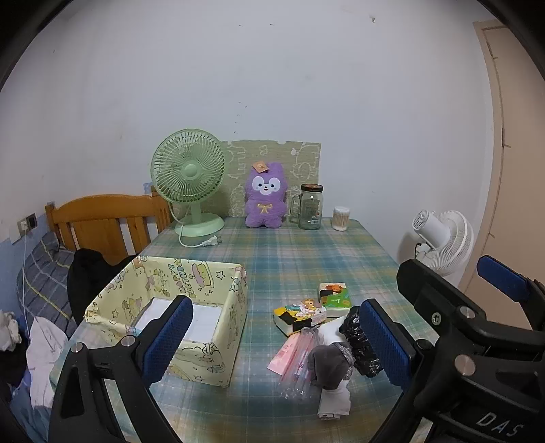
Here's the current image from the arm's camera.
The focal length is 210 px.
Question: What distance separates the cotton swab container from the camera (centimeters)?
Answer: 66.4 centimetres from the camera.

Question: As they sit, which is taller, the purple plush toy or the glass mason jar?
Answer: The purple plush toy is taller.

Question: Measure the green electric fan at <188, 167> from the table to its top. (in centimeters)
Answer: Its top is 30.0 centimetres up.

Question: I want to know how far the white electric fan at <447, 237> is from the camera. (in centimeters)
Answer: The depth is 60.8 centimetres.

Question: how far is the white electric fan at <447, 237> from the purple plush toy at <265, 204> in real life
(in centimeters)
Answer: Just about 70.9 centimetres.

